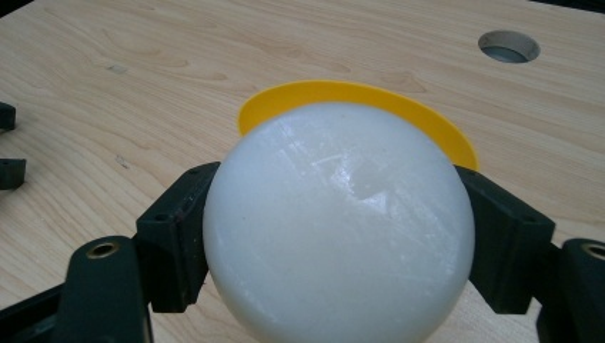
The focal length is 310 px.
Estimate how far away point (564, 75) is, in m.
0.255
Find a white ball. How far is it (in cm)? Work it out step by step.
Position in the image: (338, 227)
Endpoints: (204, 222), (473, 222)
Apparent size = 473 − 204 = 269 px
Real size ≈ 6.5 cm
Depth = focal length × real size ÷ apparent size = 310 × 6.5 ÷ 269 = 7.5 cm
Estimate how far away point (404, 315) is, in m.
0.064
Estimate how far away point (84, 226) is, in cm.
20.7
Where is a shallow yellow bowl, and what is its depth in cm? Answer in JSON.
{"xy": [283, 97], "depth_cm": 19.0}
